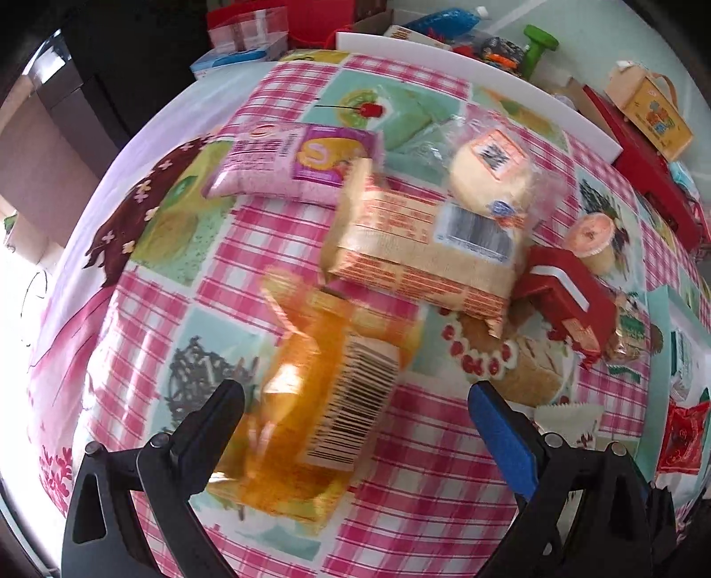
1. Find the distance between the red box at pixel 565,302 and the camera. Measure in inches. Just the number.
4.7
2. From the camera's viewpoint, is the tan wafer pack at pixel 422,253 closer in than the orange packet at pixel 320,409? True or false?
false
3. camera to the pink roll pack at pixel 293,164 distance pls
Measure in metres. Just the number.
0.129
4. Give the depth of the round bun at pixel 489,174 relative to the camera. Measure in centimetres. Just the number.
13.1
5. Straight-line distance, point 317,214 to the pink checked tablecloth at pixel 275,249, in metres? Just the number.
0.033
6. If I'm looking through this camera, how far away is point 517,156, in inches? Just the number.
4.7
